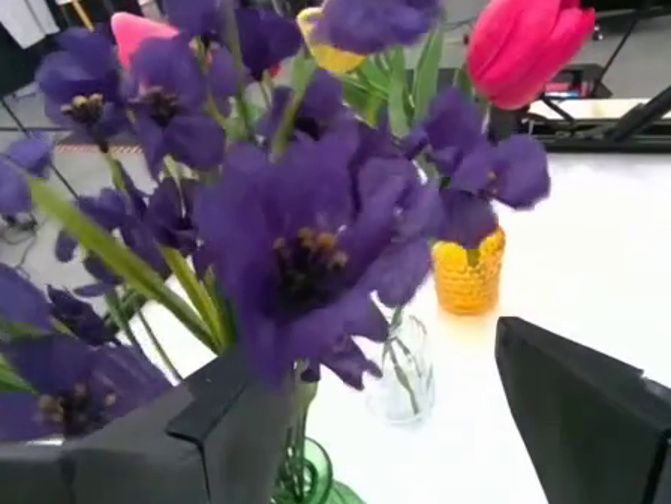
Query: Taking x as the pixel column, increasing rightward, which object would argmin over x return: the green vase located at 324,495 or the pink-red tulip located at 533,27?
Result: The green vase.
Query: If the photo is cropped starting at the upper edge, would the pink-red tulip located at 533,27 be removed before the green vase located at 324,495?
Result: Yes.
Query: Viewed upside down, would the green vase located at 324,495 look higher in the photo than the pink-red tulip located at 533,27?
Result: Yes.
